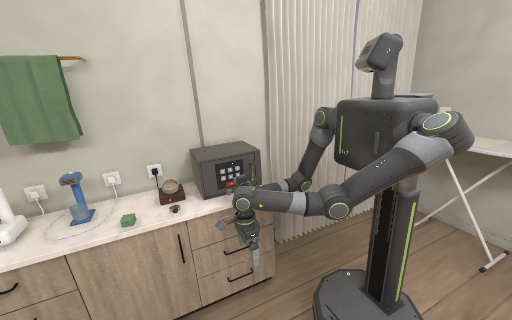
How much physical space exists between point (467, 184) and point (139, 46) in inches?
107.32

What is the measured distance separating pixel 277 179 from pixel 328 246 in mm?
788

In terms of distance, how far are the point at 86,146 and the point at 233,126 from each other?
34.60 inches

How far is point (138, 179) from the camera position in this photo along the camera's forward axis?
1420mm

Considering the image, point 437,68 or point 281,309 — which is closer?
point 281,309

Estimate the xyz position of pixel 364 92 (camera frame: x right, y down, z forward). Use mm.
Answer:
(921, -573, 1890)

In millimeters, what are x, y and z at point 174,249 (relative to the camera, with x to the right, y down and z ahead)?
(-436, 478, 1190)

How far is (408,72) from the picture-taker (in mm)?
2079

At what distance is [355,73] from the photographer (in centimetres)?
180.3

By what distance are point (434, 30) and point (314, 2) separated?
1270 mm

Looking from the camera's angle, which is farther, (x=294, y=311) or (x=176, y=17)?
(x=294, y=311)

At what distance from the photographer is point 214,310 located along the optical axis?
1454 mm

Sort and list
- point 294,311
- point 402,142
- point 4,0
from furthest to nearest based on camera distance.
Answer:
point 294,311 > point 4,0 > point 402,142

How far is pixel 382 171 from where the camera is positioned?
63.0cm

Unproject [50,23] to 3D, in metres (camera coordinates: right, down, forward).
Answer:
(-0.984, -0.654, 1.067)

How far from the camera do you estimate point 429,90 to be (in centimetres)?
207.3

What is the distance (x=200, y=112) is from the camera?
1470 millimetres

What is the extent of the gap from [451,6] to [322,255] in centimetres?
229.7

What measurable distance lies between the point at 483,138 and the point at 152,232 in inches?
93.89

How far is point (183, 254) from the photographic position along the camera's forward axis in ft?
3.874

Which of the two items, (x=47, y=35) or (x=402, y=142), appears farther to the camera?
(x=47, y=35)

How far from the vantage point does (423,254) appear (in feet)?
5.884

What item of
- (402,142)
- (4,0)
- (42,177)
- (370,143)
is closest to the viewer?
(402,142)
